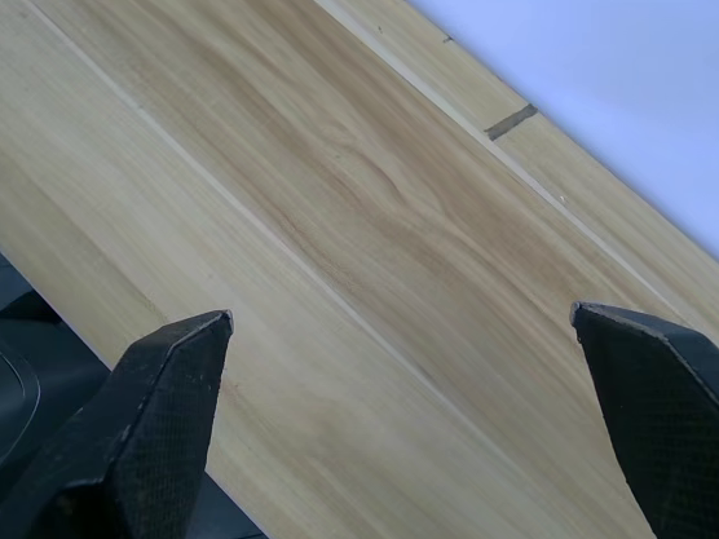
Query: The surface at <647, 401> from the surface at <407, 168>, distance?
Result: 238 millimeters.
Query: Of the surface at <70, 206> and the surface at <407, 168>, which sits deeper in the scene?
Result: The surface at <407, 168>.
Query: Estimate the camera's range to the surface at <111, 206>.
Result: 263 millimeters.
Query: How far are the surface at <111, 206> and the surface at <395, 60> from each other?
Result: 195 millimeters.
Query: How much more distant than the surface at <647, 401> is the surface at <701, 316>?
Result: 232 millimeters.
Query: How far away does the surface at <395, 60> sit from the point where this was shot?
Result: 328 millimeters.
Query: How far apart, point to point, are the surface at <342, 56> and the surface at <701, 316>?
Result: 278 millimeters.
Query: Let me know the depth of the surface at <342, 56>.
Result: 319 millimeters.
